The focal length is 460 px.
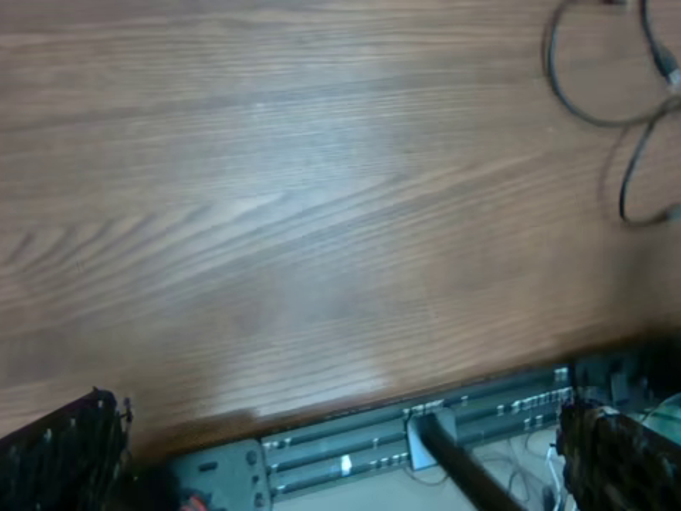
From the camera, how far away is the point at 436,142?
0.439m

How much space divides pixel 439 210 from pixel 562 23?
233 mm

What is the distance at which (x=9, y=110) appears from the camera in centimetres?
37.6

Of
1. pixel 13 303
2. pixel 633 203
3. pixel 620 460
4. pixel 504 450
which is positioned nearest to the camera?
pixel 620 460

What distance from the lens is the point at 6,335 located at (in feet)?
1.241

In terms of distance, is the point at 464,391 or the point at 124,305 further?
the point at 464,391

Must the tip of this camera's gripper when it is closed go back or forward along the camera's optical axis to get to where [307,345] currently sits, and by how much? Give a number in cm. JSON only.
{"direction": "forward", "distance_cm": 32.6}

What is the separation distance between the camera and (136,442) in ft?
1.304

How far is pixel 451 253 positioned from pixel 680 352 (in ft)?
0.716

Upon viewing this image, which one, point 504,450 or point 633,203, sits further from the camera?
point 633,203

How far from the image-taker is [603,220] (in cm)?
47.2

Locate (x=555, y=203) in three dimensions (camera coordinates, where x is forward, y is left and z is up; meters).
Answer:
(0.462, -0.218, 0.053)

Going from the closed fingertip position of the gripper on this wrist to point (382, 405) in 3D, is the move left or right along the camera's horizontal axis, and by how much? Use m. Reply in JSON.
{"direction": "right", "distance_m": 0.038}

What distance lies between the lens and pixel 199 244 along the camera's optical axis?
0.403 metres

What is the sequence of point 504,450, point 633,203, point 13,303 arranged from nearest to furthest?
point 13,303, point 504,450, point 633,203

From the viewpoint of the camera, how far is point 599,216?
0.471m

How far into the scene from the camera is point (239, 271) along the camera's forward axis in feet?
1.344

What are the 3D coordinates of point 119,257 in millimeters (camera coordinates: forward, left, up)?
(392, 187, -2)

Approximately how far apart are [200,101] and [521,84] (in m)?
0.308

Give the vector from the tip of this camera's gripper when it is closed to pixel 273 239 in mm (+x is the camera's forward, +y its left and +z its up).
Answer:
(319, 61, 48)

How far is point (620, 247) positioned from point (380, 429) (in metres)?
0.312

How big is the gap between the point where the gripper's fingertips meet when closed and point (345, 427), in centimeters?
34.0

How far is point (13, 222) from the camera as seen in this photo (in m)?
0.378

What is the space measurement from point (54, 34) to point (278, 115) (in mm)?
192

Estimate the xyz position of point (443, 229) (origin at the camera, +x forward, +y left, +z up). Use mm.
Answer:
(442, -99, 25)

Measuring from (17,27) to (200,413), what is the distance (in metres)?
0.354

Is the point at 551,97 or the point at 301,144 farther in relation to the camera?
the point at 551,97
